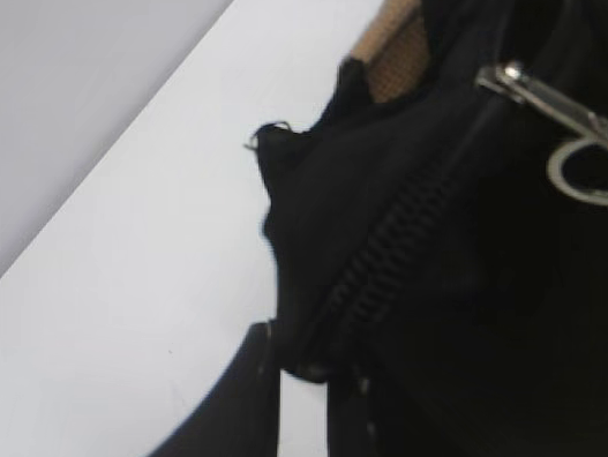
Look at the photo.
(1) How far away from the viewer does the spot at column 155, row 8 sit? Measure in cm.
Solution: 50.4 centimetres from the camera.
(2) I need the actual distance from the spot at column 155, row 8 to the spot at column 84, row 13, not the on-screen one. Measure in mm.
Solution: About 68 millimetres apart.
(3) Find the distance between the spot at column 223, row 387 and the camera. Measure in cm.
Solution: It's roughly 9.1 centimetres from the lens.
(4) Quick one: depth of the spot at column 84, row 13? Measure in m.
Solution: Approximately 0.457 metres.
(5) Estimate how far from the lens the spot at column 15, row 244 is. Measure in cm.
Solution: Its depth is about 46.9 centimetres.
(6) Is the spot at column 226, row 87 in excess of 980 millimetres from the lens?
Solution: no
